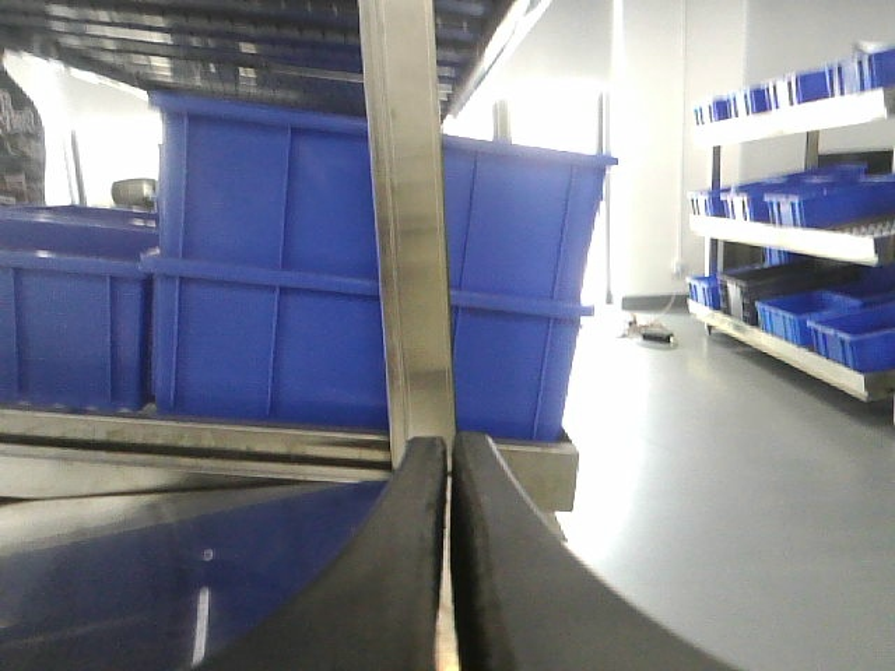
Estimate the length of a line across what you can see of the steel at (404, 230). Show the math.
True size ≈ 6.0 cm
Opposite edges: (378, 232), (444, 228)
Size in pixels = √((444 − 378)² + (232 − 228)²) = 66 px
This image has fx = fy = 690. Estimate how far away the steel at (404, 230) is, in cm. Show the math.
Distance from the camera = focal length × true size / size in pixels = 690 × 6.0 / 66 = 62.7 cm
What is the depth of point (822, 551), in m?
2.004
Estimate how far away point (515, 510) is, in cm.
9.1
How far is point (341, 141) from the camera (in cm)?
70.4
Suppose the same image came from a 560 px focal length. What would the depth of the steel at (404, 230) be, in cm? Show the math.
Distance from the camera = focal length × true size / size in pixels = 560 × 6.0 / 66 = 50.9 cm
